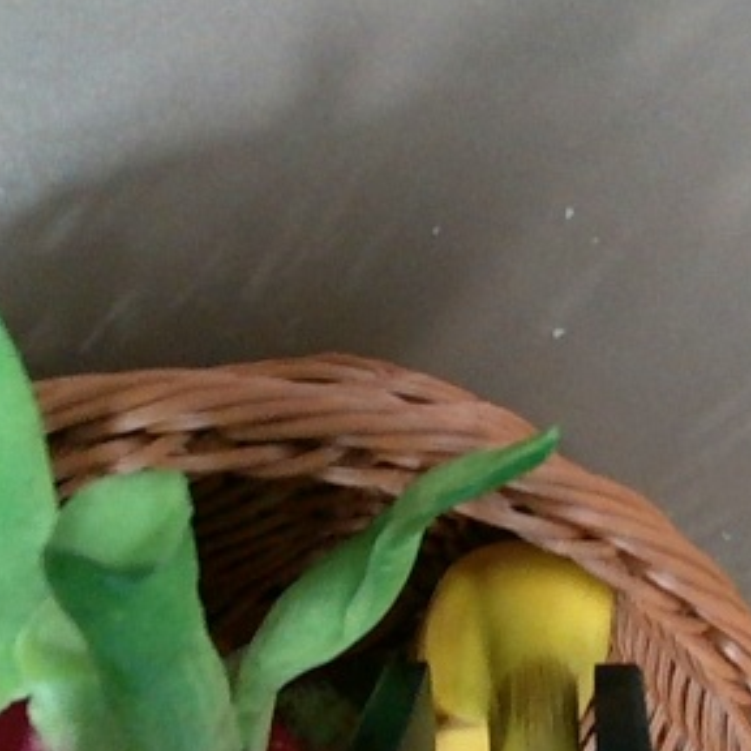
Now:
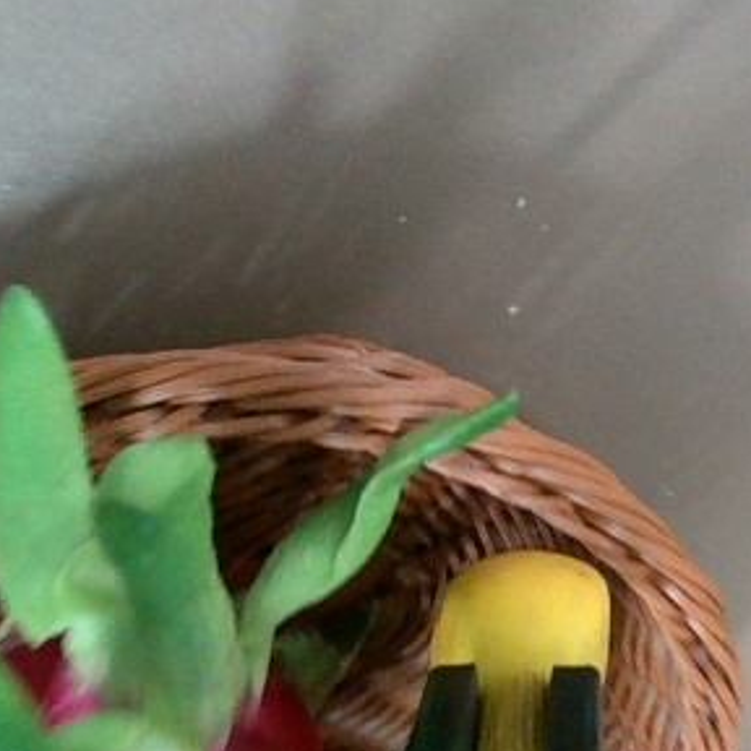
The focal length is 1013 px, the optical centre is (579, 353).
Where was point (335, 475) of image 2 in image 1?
[350, 511]
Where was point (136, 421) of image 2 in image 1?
[111, 451]
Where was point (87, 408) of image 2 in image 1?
[53, 435]
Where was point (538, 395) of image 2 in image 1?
[582, 424]
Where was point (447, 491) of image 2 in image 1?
[476, 534]
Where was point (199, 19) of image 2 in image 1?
[209, 3]
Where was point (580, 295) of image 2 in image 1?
[626, 317]
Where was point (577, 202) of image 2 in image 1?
[625, 212]
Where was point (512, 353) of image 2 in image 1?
[550, 380]
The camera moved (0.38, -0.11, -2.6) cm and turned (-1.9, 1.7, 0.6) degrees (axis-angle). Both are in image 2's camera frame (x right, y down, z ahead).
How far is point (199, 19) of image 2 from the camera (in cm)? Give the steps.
Match in image 1: (209, 3)
Lens distortion: small
Without the rotation = (209, 3) rotated by (1.9, -1.7, -0.6) degrees = (166, -35)
Parallax in y = -35 - 19 = -54 px
Pixels from centre = -35 - 353 = -388 px
Depth = (focal length * move down - pixels from centre * move ahead) / parallax = (1013 * (-0.11) - (-388) * (-2.6)) / (-54) = (-111.43 - 1008.8) / (-54) = -1120.23 / (-54) = 20.7 cm
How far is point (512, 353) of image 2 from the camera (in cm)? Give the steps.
Match in image 1: (550, 380)
Lens distortion: small
Without the rotation = (550, 380) rotated by (1.9, -1.7, -0.6) degrees = (520, 347)
Parallax in x = 520 - 512 = 8 px, too small to triangulate
Depth by eye: about 26.7 cm
